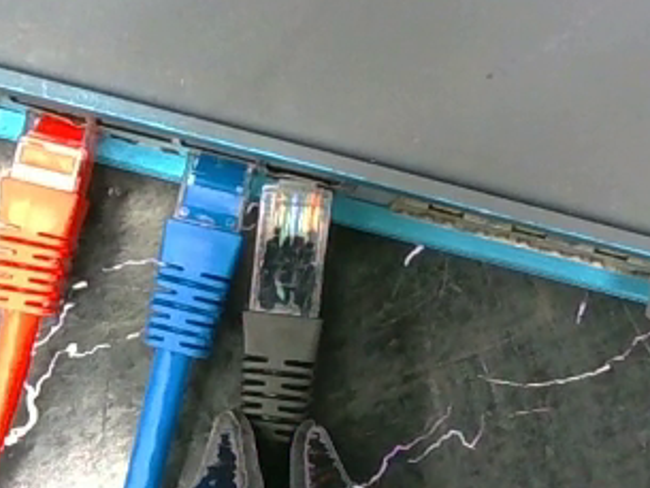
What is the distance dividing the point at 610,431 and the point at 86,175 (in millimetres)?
110

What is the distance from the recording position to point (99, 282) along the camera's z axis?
158mm

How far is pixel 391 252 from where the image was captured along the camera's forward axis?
0.162 metres

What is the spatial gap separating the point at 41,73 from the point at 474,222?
0.070 meters

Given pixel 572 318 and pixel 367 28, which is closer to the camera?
pixel 367 28

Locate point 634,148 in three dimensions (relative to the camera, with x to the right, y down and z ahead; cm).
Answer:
(4.4, -1.3, 12.2)

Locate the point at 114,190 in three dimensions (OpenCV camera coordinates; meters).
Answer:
(-0.040, -0.010, 0.160)

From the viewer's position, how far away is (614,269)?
6.03 inches

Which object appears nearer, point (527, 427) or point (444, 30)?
point (444, 30)

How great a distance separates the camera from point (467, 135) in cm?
12.0

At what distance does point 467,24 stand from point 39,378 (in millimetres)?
99

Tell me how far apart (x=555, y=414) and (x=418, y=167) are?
0.225 feet

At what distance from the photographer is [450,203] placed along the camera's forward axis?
4.73 inches

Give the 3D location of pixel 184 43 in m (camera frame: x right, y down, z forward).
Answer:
(-0.020, -0.028, 0.118)

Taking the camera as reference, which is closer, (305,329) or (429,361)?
(305,329)

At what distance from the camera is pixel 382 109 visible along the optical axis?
4.71 inches

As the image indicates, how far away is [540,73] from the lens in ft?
0.399

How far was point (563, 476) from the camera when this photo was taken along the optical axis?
16.1 cm

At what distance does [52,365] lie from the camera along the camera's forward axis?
0.156 m

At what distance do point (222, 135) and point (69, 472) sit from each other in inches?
3.05

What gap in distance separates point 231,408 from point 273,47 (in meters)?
0.071
